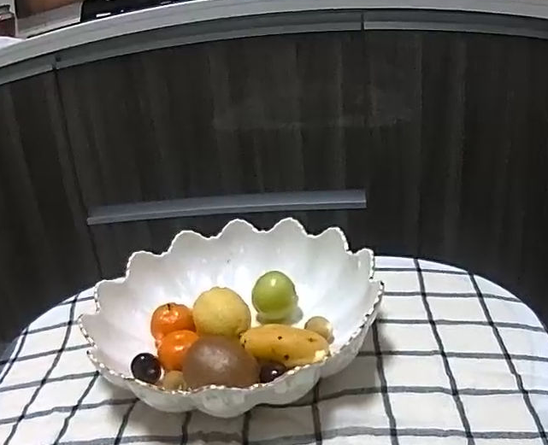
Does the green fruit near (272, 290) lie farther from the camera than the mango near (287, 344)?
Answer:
Yes.
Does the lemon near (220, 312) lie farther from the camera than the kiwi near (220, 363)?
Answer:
Yes.
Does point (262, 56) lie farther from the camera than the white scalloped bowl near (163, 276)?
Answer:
Yes.
